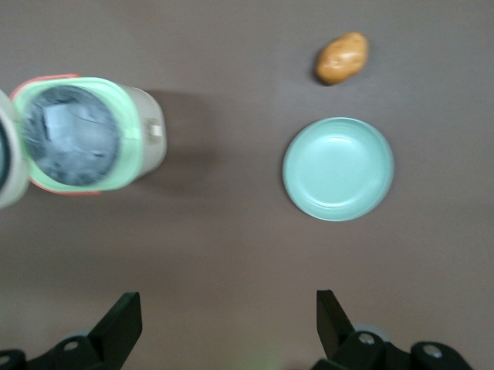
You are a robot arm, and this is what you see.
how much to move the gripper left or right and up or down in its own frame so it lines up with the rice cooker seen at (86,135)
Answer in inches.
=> 8.6 inches left, 3.5 inches up
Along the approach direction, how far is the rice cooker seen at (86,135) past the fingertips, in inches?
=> 10.4 inches
